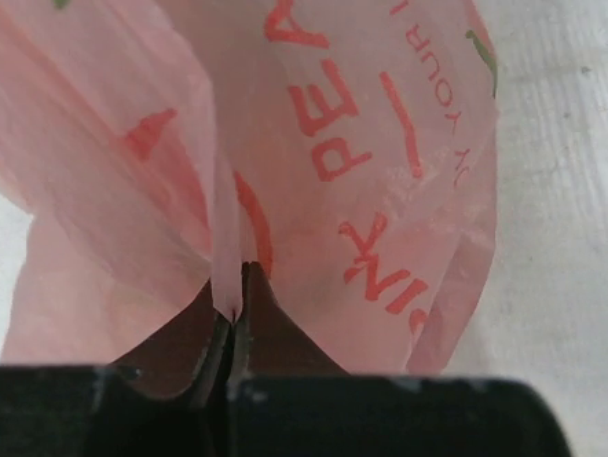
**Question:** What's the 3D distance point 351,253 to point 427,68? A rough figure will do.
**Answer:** 5 cm

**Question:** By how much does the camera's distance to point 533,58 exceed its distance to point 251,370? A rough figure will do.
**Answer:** 17 cm

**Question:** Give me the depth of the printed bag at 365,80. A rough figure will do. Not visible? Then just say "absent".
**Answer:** 13 cm

